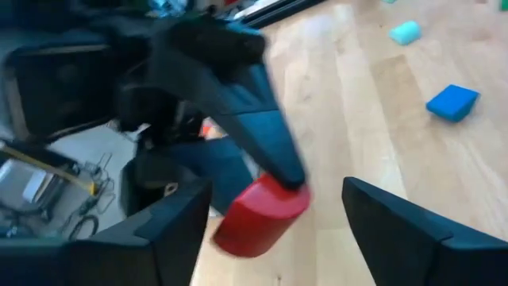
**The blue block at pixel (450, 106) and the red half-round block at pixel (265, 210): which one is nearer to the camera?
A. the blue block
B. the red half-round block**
B

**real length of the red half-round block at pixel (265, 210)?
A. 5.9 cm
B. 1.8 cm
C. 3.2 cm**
C

